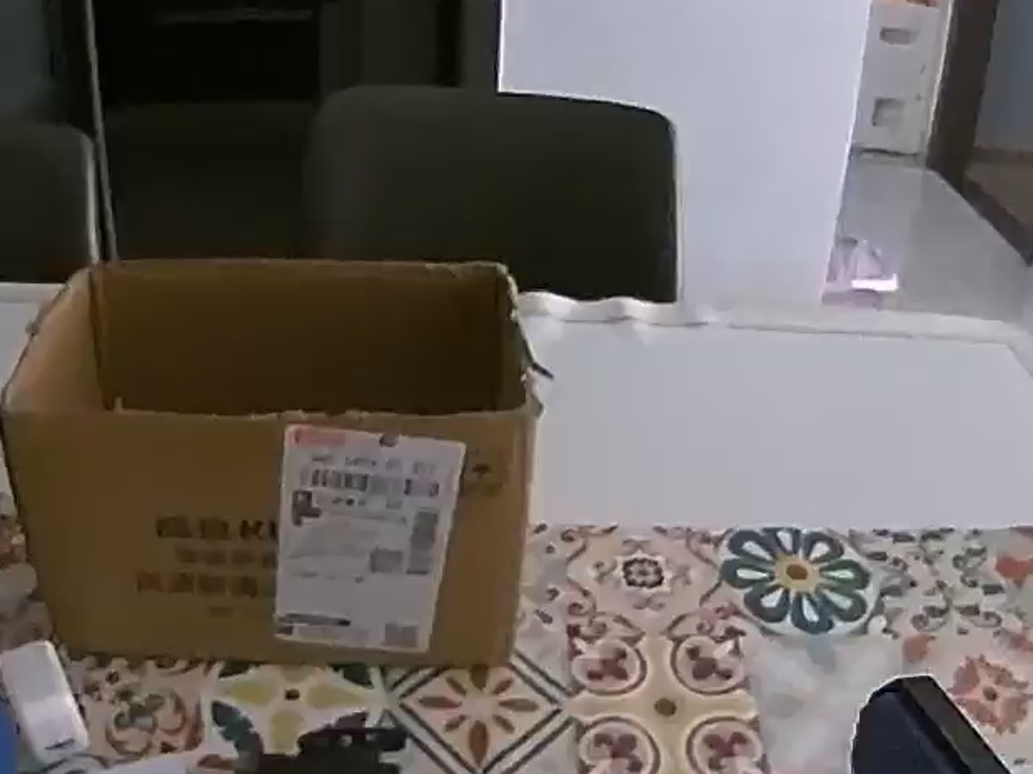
Input: How wide is the cardboard box at [256, 461], so I know how far to open the claw (cm)?
Output: 23.2
Input: How far into the scene is the cardboard box at [256, 461], counting from the camera (cm)?
Output: 43.0
Input: Calculate the distance from the patterned cloth at [646, 771] to the cardboard box at [256, 461]. (Unit: cm)
Output: 22.8
